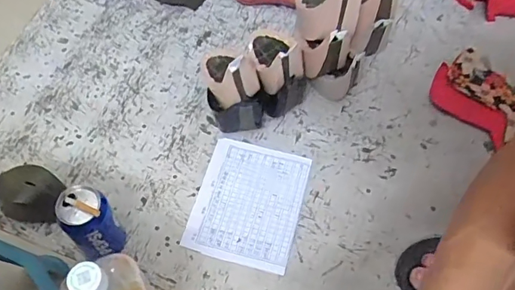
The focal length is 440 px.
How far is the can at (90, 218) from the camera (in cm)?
57.3
